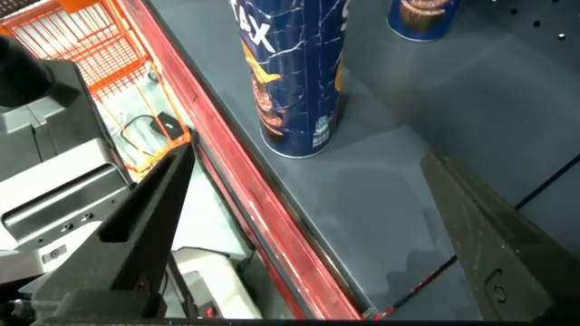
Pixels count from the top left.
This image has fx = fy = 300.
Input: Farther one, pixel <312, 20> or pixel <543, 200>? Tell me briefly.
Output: Pixel <543, 200> lies farther out.
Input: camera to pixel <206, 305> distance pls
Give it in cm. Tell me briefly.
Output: Estimated at 81.8 centimeters.
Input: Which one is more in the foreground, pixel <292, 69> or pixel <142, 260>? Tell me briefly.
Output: Pretty sure it's pixel <142, 260>.
